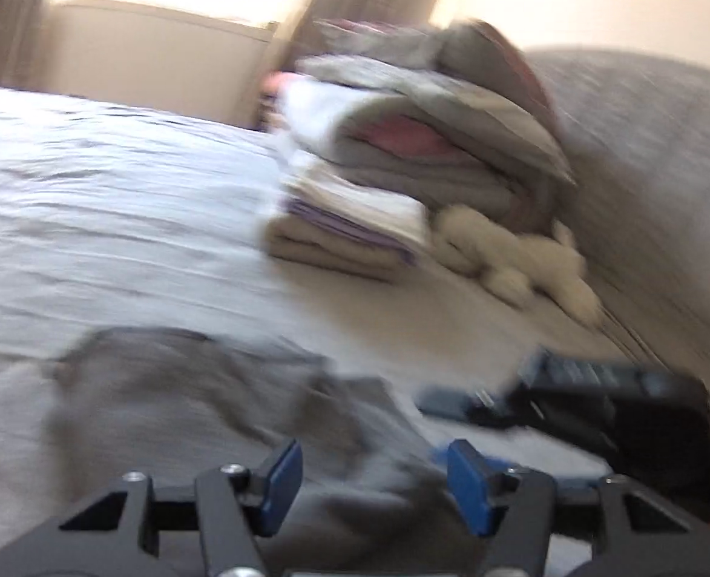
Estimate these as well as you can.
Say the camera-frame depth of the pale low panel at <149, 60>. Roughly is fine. Estimated at 217 centimeters.
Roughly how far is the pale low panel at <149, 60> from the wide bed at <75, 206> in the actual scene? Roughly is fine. Straight line: 225 centimeters.
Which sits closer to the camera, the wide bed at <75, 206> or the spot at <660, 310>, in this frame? The wide bed at <75, 206> is closer to the camera.
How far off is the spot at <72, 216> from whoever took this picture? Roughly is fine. 46 centimeters from the camera.
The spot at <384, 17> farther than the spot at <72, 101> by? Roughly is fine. Something like 111 centimeters.
